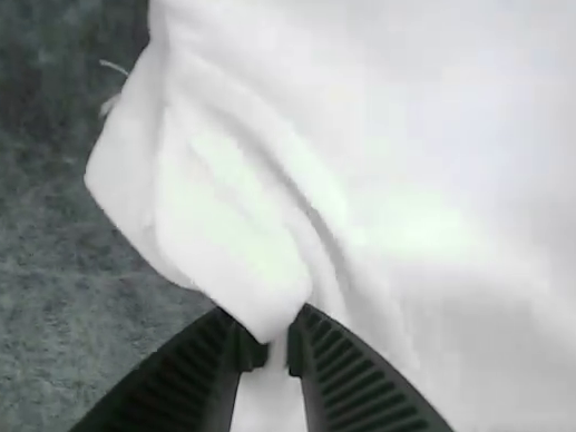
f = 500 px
measured depth of the shirt located at <411, 128> (mm)	122
measured depth of the surface at <433, 51> (mm)	114
measured depth of the surface at <86, 213> (mm)	148
measured depth of the surface at <404, 237> (mm)	134
measured depth of the surface at <86, 135> (mm)	135
measured depth of the surface at <5, 234> (mm)	155
